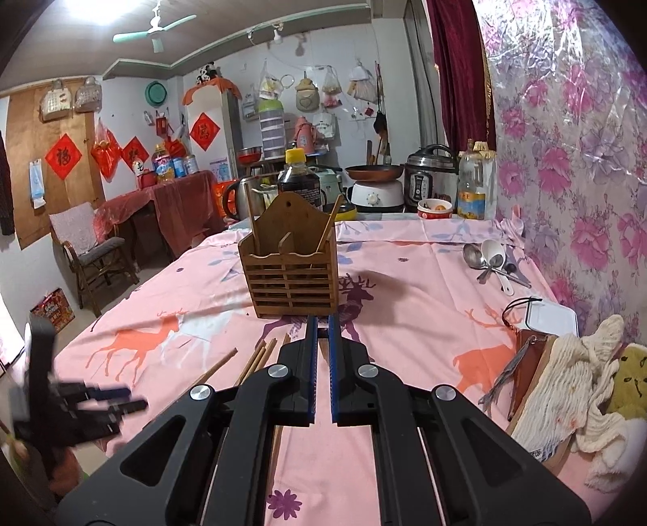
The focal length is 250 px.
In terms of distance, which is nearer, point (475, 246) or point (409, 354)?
point (409, 354)

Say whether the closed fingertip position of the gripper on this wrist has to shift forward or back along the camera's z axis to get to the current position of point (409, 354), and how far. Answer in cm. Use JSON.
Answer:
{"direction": "forward", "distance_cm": 16.9}

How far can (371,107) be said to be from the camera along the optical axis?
2.142 m

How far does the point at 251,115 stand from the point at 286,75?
609 mm

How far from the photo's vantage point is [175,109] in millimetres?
2394

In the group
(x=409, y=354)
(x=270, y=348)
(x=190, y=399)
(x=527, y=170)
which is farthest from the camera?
(x=527, y=170)

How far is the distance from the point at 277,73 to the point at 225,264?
254.7 centimetres

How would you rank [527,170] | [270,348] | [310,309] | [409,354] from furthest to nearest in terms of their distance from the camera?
1. [527,170]
2. [310,309]
3. [270,348]
4. [409,354]

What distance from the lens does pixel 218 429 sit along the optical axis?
0.199ft

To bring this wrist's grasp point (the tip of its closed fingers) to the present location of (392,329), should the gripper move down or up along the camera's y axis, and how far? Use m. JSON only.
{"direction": "down", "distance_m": 0.068}

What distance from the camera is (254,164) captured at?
7.288ft

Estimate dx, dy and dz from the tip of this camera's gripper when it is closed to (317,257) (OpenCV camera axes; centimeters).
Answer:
(-1.0, -3.8, 22.7)

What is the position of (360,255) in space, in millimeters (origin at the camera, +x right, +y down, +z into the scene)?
(85, -8, 582)

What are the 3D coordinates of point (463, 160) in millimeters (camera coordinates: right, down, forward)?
(500, -351, 740)

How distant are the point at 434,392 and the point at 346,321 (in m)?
0.321

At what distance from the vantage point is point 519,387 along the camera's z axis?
7.50 inches

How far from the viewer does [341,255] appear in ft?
1.925

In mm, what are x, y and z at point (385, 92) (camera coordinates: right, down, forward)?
(580, -1558, 1910)

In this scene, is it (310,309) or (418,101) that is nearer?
(310,309)

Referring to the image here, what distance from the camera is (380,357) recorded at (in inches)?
11.91

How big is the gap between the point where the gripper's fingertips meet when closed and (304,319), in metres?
0.279

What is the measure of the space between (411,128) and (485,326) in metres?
2.229

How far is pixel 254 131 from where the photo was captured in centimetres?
246.4

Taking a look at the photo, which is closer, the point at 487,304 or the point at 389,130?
the point at 487,304

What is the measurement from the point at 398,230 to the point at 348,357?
2.099 feet

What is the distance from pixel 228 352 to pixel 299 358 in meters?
0.305

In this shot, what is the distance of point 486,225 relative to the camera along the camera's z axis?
2.032ft
